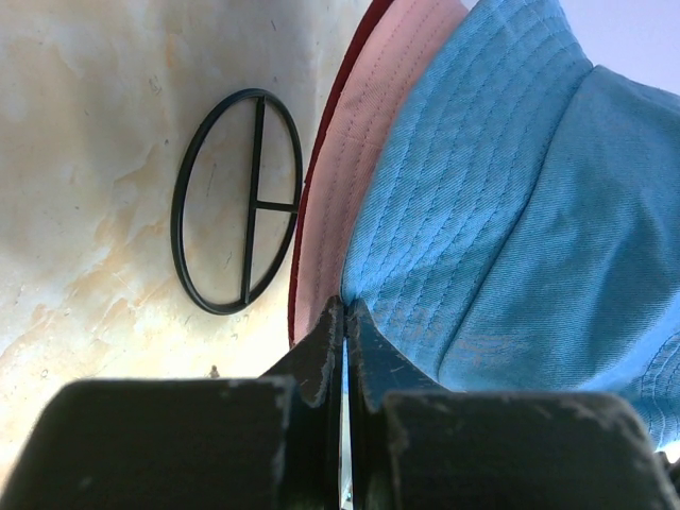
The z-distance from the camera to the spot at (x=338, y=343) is 10.1 cm.
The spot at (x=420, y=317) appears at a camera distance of 16.7 cm.
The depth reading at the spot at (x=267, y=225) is 30.0 cm.
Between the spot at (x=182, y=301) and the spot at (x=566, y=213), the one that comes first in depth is the spot at (x=566, y=213).
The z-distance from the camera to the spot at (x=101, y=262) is 17.1 cm.
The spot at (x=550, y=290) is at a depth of 16.9 cm.
